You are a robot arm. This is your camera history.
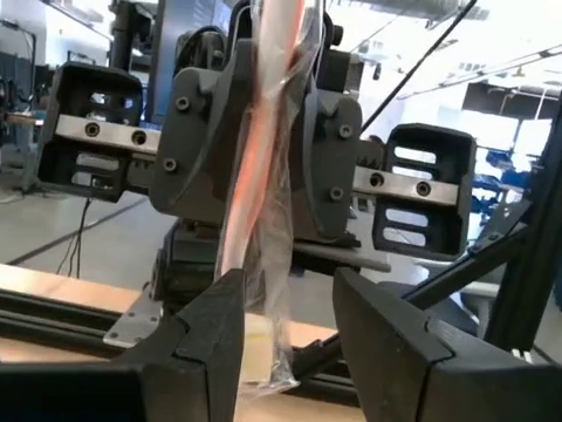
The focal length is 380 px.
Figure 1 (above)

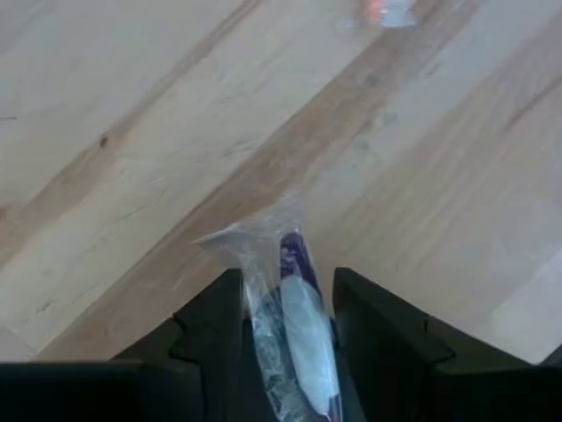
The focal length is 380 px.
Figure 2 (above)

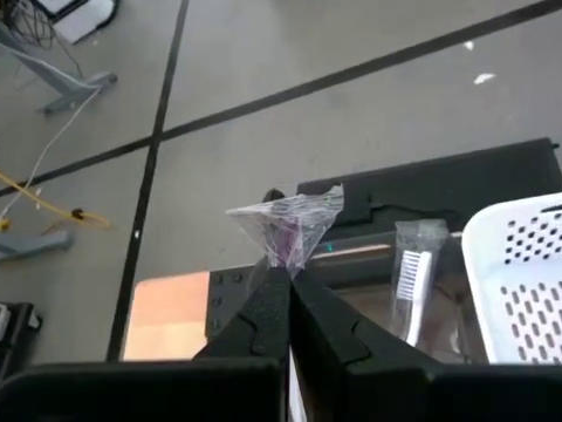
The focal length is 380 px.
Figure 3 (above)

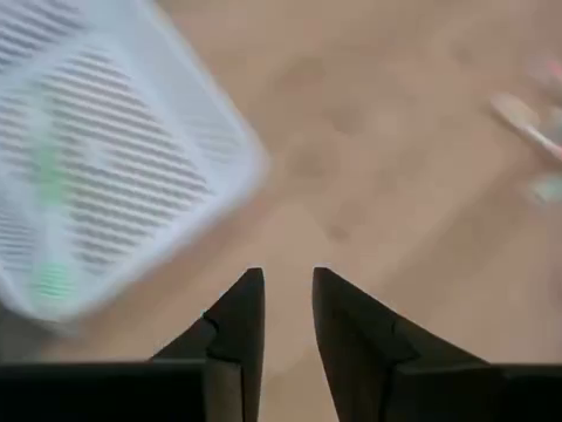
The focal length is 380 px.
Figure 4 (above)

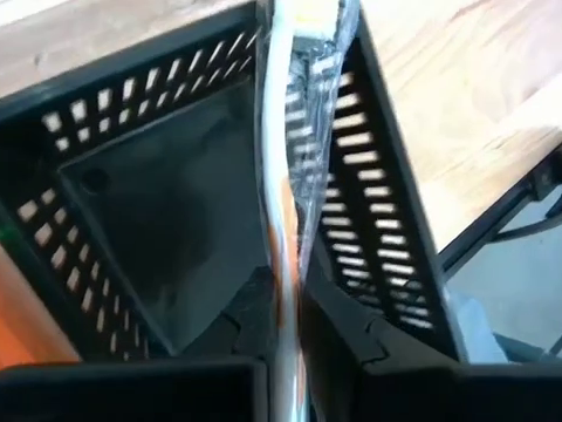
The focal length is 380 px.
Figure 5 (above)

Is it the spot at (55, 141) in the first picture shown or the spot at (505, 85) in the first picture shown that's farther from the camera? The spot at (505, 85) in the first picture shown.
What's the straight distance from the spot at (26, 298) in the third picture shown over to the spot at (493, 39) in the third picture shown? Approx. 2330 mm.
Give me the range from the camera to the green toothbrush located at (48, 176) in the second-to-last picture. Approx. 257 mm.
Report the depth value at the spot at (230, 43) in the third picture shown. Approx. 2066 mm.
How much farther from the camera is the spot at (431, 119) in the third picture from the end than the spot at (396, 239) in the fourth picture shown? 1056 mm.
